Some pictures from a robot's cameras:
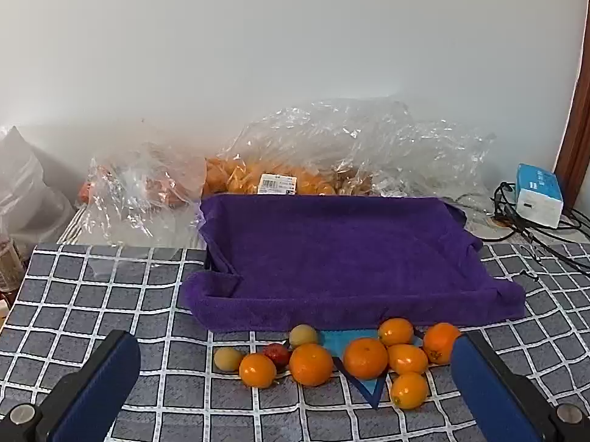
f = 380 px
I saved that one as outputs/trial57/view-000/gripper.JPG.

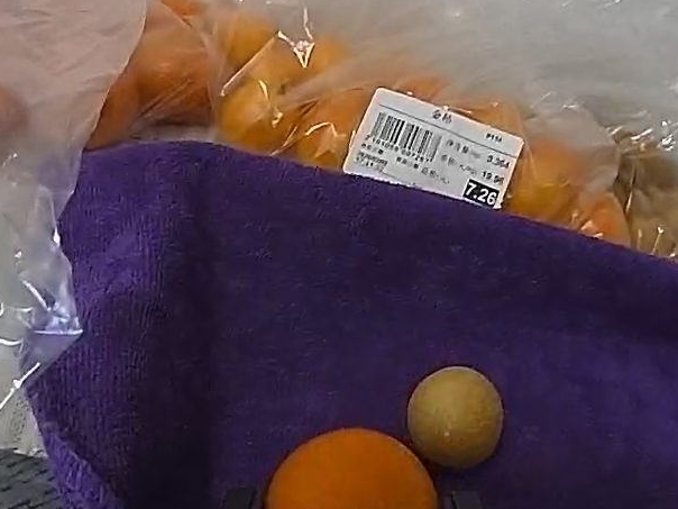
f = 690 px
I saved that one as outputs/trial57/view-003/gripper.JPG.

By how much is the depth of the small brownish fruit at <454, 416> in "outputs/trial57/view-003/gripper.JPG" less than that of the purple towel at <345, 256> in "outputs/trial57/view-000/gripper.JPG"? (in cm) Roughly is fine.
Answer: 31cm
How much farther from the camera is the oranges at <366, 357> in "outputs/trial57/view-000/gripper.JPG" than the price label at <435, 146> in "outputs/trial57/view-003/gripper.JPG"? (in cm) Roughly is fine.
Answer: 8cm
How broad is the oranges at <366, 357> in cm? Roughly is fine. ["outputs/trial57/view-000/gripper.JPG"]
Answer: 4cm
